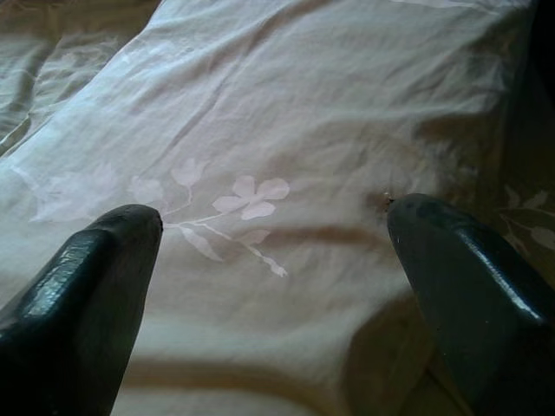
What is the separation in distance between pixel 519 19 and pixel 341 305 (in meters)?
0.261

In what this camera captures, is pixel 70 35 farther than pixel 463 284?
Yes

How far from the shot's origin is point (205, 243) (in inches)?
8.26

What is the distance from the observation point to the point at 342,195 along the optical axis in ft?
0.674

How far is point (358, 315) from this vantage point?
0.559 feet

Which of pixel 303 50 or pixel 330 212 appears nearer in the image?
pixel 330 212

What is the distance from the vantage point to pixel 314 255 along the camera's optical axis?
19.0 centimetres

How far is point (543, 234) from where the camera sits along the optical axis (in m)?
0.313

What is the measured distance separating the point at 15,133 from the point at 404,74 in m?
0.503

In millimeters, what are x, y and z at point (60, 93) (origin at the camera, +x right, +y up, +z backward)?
(-314, 159, -499)

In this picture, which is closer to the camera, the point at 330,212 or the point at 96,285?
the point at 96,285

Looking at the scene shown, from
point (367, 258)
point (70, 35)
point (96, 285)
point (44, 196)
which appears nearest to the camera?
point (96, 285)

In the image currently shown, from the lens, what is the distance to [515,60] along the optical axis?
0.256 metres

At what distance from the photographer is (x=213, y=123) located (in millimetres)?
262

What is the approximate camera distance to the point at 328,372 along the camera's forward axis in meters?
0.159

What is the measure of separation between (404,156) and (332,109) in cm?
6.1

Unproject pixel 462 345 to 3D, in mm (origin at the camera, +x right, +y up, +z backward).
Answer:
(38, -29, -71)

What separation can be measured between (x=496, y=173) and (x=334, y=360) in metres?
0.171

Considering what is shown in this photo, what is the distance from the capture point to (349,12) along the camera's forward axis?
28.9 cm

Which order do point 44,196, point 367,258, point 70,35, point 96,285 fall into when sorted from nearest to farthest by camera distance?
point 96,285 < point 367,258 < point 44,196 < point 70,35

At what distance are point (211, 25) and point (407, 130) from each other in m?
0.220

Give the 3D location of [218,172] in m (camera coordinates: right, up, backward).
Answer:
(-0.040, 0.020, -0.237)

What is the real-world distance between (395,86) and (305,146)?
78mm
